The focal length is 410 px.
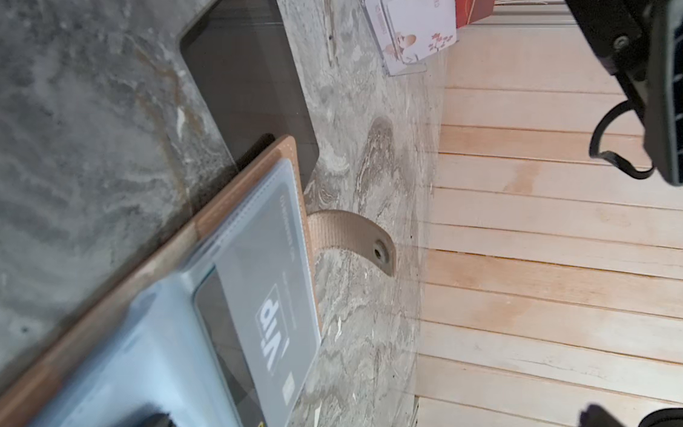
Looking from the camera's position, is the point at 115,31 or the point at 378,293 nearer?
the point at 115,31

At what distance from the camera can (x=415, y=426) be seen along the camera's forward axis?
2.633 feet

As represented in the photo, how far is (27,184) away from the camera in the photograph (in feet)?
0.25

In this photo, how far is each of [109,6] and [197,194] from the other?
0.159ft

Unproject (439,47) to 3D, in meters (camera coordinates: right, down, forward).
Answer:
(0.074, -0.116, 0.295)

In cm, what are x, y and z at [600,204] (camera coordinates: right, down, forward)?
(49.5, -1.6, 73.8)

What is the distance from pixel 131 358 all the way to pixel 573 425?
2.927 feet

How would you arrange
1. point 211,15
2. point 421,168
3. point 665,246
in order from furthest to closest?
point 665,246, point 421,168, point 211,15

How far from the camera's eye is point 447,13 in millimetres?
262

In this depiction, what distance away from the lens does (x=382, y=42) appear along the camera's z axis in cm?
26.8

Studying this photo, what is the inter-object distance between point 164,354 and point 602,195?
2.742 feet

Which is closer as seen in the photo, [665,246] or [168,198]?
[168,198]

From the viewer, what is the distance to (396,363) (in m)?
0.50

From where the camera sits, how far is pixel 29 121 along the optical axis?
75 millimetres

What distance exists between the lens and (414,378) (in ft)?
2.27

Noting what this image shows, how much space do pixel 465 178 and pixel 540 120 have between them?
0.590ft

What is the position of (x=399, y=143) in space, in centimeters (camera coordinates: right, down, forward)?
(5.8, -6.3, 38.6)

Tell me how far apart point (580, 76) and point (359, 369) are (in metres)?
0.71

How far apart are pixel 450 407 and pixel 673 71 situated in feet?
2.69

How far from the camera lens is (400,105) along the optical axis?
0.37 metres

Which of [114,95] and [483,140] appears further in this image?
[483,140]

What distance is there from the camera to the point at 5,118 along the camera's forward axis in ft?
0.24

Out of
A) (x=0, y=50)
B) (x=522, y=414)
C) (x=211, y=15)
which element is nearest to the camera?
(x=0, y=50)
